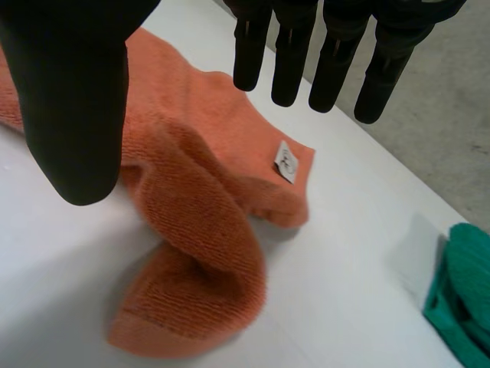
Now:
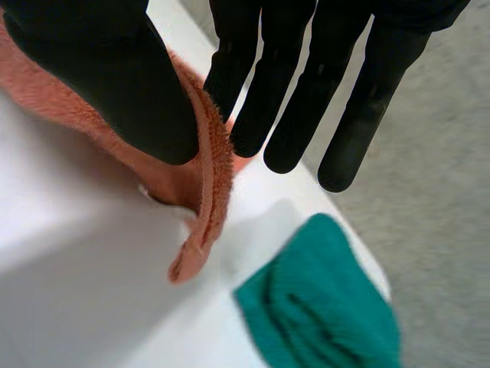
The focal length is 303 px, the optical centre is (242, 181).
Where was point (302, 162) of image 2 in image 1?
[408, 170]
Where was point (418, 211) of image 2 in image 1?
out of view
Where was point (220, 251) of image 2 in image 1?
[397, 276]
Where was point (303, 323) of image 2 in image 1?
out of view
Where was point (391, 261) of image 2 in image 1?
out of view
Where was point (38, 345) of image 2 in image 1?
out of view
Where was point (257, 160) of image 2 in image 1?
[380, 179]
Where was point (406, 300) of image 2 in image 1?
out of view
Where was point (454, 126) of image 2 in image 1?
out of view
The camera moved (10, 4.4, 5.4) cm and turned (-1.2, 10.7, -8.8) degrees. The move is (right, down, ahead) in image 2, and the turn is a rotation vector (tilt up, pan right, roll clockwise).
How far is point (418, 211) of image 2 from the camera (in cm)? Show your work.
Same point in image 1: out of view, so can't triangulate
Depth by eye: about 54.9 cm
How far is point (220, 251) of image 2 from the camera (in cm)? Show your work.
Same point in image 1: (397, 276)
Lens distortion: small
Without the rotation = (397, 276) rotated by (1.2, -10.7, 8.8) degrees = (316, 280)
Disparity in x = 316 - 220 = 96 px
Pixels from centre = 316 - 242 = 74 px
Depth = (focal length * move right - pixels from centre * move ahead) / disparity = (303 * 10 - 74 * 5.4) / 96 = (3030 - 399.6) / 96 = 2630.4 / 96 = 27.4 cm
